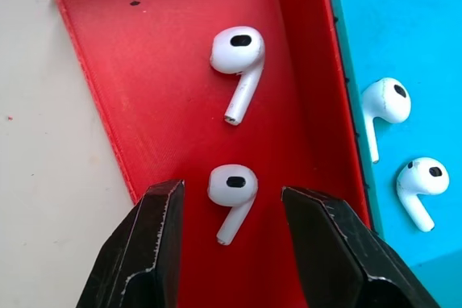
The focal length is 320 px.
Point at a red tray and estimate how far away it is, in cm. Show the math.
Pixel: (160, 97)
Edges: (122, 170), (352, 129)
Size in pixels = √((352 - 122)² + (170 - 129)²) = 234 px
Real size ≈ 7.7 cm
Depth = focal length × real size / size in pixels = 320 × 7.7 / 234 = 10.5 cm
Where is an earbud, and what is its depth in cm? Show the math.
Pixel: (237, 48)
Edges: (237, 27), (237, 124)
Size in pixels = 124 - 27 = 97 px
Real size ≈ 3.2 cm
Depth = focal length × real size / size in pixels = 320 × 3.2 / 97 = 10.6 cm
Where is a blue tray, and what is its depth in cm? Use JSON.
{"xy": [405, 32], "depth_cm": 11.8}
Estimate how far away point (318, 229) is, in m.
0.079
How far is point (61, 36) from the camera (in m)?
0.108
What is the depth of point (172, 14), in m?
0.109
